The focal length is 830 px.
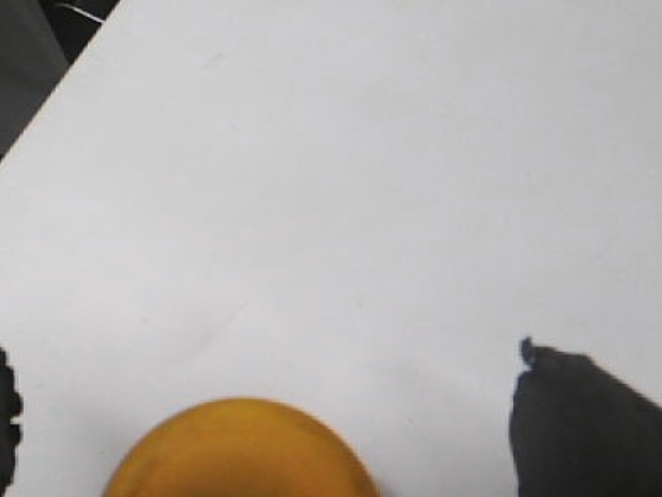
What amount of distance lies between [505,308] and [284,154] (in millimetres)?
64

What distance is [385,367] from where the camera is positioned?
0.19 metres

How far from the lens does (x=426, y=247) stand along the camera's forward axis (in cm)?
19.7

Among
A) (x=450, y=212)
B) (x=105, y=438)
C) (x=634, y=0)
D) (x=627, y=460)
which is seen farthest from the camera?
(x=634, y=0)

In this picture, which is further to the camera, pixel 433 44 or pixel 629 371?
pixel 433 44

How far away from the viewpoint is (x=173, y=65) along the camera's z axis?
214 mm

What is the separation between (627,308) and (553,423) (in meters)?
0.09

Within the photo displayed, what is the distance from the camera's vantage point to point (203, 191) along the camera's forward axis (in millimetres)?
202

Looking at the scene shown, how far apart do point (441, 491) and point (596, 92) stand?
106 millimetres

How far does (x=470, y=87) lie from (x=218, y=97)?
0.06 meters

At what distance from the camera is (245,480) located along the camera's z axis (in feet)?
0.34

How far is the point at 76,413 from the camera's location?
0.597 ft

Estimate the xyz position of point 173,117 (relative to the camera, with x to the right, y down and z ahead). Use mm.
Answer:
(-40, -34, 209)

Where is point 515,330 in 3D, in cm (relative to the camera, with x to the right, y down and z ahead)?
(4.1, 1.8, 19.1)

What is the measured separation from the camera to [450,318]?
0.19 meters

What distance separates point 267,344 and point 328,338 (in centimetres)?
1.4

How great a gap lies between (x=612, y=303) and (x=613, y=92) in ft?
0.18

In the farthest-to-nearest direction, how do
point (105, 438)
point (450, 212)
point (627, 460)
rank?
point (450, 212), point (105, 438), point (627, 460)

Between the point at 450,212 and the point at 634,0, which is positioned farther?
the point at 634,0

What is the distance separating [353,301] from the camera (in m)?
0.19

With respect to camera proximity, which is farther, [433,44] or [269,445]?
[433,44]

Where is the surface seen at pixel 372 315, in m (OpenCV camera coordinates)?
(0.009, 0.015, 0.191)

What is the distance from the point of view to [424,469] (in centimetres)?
18.0
